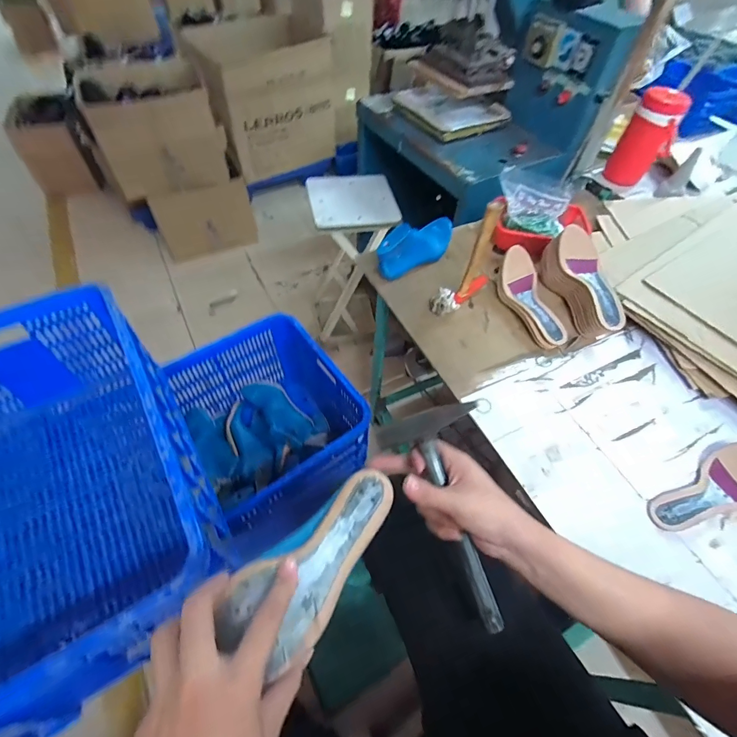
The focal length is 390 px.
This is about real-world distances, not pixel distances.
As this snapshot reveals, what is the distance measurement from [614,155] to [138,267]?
2.466 metres

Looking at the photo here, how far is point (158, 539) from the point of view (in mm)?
694

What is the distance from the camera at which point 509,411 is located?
696 mm

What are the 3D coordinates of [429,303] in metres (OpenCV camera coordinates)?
(0.132, -0.139, 0.833)

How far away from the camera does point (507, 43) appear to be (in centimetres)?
117.2

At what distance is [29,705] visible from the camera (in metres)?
0.475

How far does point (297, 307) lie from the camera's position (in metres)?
2.101

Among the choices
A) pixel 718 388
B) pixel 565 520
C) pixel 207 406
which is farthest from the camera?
pixel 207 406

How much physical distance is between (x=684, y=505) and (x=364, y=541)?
1.814 feet

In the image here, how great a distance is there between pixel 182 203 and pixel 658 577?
7.319 feet

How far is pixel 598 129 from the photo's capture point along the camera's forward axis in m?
1.108

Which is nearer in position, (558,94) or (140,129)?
(558,94)

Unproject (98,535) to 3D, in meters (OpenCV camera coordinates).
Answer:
(-0.488, 0.303, 0.699)

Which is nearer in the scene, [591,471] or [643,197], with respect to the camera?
[591,471]

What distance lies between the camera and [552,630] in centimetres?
49.0

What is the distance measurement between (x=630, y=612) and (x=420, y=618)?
0.928 ft

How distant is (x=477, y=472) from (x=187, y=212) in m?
2.078

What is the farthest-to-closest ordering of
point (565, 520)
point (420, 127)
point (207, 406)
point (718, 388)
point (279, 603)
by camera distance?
1. point (420, 127)
2. point (207, 406)
3. point (718, 388)
4. point (565, 520)
5. point (279, 603)

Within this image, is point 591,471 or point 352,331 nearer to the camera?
point 591,471

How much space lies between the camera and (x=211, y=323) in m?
1.922

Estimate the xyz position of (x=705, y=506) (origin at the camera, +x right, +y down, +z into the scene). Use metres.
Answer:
(0.526, 0.215, 0.601)

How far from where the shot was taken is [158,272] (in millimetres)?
2460

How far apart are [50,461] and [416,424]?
793 mm
